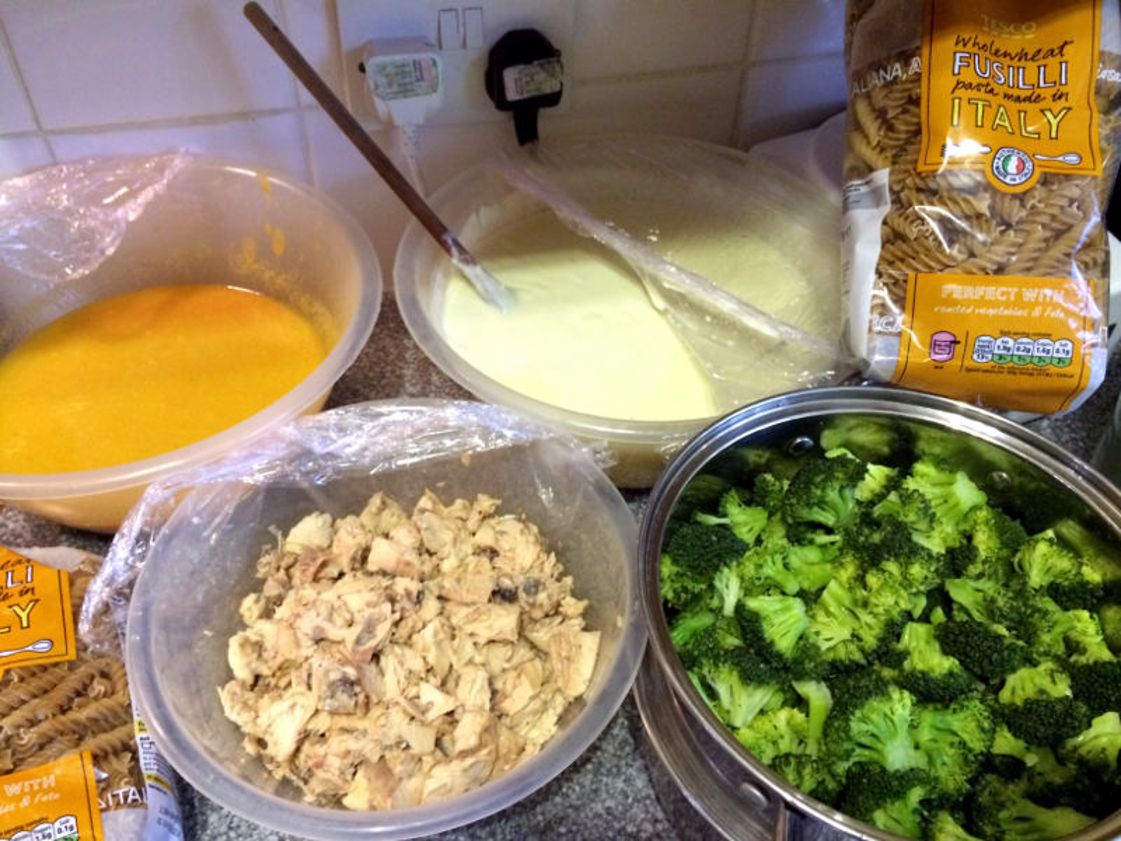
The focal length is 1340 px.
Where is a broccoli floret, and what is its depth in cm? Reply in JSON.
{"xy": [954, 742], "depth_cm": 62.9}
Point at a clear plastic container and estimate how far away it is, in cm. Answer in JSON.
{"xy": [653, 202], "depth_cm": 88.7}
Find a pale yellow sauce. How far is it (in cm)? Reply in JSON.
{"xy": [617, 317], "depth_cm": 82.3}
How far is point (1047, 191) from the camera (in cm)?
70.0
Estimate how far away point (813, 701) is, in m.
0.641
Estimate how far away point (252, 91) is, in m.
0.799
